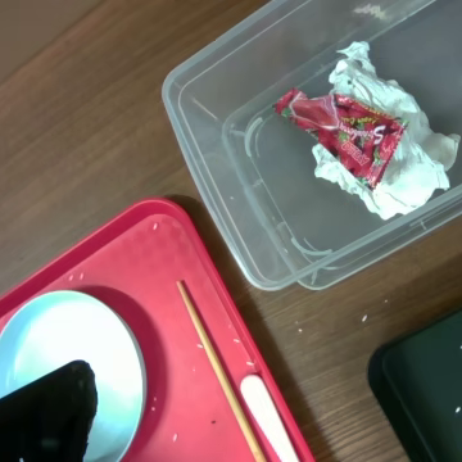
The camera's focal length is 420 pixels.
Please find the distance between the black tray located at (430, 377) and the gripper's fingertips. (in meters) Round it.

0.28 m.

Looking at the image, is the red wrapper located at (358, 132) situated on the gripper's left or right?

Right.

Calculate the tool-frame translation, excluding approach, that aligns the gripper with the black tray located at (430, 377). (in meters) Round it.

0.11 m right, 0.18 m down.

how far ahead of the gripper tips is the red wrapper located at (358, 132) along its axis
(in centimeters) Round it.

26 cm.

